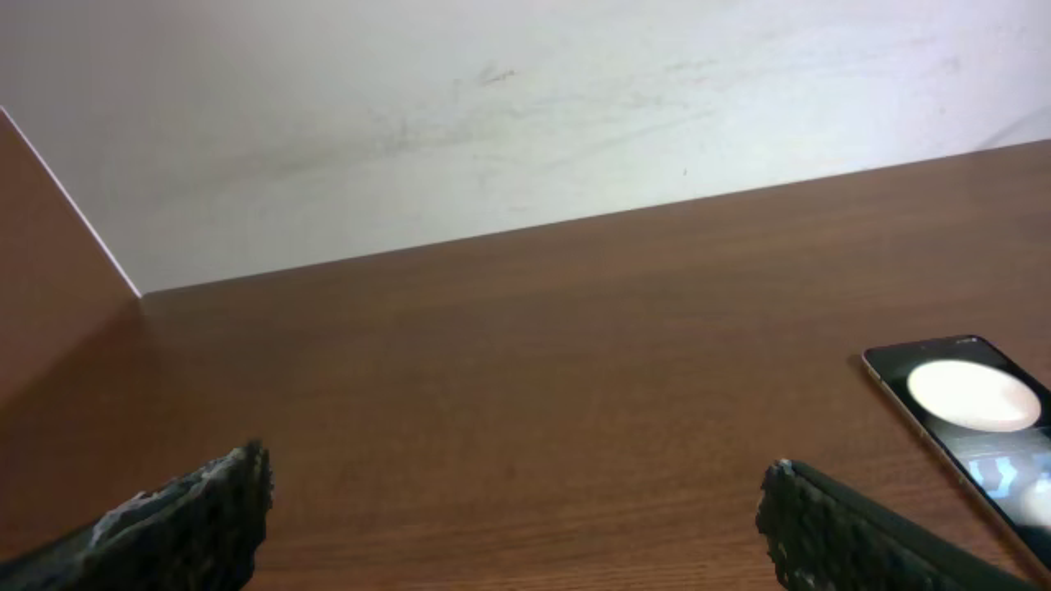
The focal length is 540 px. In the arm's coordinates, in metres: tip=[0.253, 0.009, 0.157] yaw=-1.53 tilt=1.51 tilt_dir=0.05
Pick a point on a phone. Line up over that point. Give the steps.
Phone: at (976, 403)
Going straight down, the gripper lands: below the image
Gap right in the image ~ 0.218 m
Gap up in the image ~ 0.156 m
Image right, in the arm's axes = (cos(yaw), sin(yaw)) = (cos(-1.53), sin(-1.53)) = (0.041, -0.999)
Image up, in the arm's axes = (-sin(yaw), cos(yaw)) = (0.999, 0.041)
Move = gap right * image right + gap up * image up = 0.218 * (0.041, -0.999) + 0.156 * (0.999, 0.041) = (0.165, -0.211) m
Goal = tip + move = (0.253, 0.009) + (0.165, -0.211) = (0.418, -0.202) m
Length of the move = sqrt(0.165**2 + (-0.211)**2) = 0.268 m
Lined up before the move (within 0.02 m)? 0.268 >= 0.02, so no
